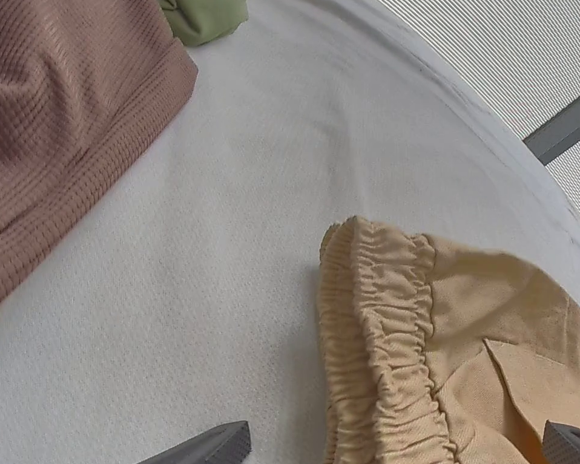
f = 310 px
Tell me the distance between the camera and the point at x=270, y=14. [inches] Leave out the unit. 10.7
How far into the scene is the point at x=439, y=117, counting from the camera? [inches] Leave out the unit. 14.4
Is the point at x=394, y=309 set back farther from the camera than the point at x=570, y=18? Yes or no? No
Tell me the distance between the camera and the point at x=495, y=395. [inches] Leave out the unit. 3.8
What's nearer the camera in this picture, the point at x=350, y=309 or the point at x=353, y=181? point at x=350, y=309
